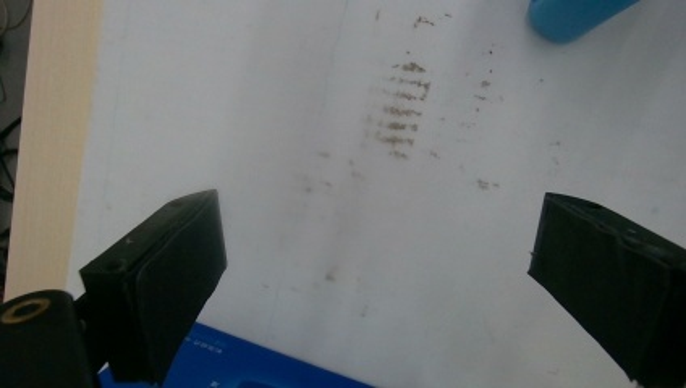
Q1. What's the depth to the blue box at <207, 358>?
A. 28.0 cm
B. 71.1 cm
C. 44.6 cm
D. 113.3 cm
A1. A. 28.0 cm

